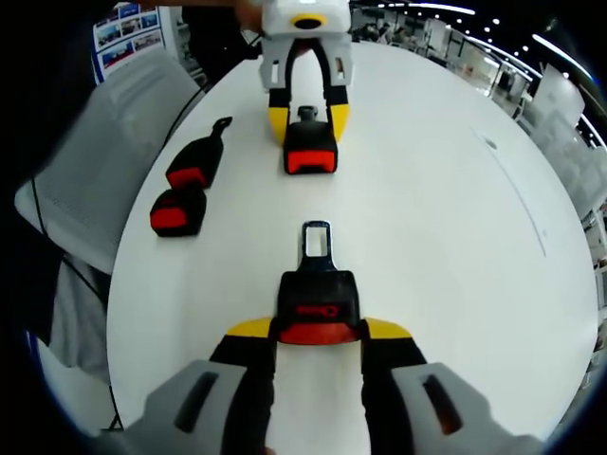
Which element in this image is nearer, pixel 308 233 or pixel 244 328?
pixel 244 328

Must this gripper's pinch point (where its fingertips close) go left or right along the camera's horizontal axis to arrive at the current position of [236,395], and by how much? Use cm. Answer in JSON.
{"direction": "left", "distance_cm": 2.7}

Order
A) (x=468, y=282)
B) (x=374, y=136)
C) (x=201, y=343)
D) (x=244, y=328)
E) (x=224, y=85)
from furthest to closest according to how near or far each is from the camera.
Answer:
(x=224, y=85) > (x=374, y=136) > (x=468, y=282) > (x=201, y=343) > (x=244, y=328)

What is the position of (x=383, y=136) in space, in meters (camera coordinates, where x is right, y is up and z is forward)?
(0.097, 0.126, 0.231)

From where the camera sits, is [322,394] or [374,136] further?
[374,136]

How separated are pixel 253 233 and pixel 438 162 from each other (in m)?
0.24

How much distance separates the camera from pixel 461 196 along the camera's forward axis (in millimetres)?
186

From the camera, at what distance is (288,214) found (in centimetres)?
17.0

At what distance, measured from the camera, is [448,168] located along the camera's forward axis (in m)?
0.21

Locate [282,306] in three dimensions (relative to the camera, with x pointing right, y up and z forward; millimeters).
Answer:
(-16, -44, 112)

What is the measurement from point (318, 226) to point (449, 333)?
0.14m

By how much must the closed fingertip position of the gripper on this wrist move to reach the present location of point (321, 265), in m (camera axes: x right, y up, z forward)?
(0.004, 0.038, 0.013)

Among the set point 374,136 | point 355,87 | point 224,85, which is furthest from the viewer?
point 224,85

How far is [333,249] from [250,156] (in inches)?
5.54

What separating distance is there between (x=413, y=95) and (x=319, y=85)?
0.22 m

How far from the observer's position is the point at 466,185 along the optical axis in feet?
0.64

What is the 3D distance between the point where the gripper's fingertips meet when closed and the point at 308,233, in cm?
7.0

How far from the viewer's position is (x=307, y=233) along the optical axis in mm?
161

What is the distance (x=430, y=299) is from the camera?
13.3 centimetres

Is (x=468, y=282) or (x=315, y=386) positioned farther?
(x=468, y=282)

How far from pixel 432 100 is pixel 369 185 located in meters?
0.39

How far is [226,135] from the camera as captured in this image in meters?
0.23

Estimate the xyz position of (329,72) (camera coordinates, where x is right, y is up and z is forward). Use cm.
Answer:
(2.0, 16.2, 15.6)

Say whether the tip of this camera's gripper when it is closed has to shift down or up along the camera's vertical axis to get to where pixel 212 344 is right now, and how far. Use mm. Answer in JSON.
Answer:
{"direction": "down", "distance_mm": 20}

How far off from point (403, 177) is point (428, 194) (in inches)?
1.29

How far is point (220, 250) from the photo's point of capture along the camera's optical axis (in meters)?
0.15

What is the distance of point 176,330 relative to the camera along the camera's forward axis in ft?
0.39
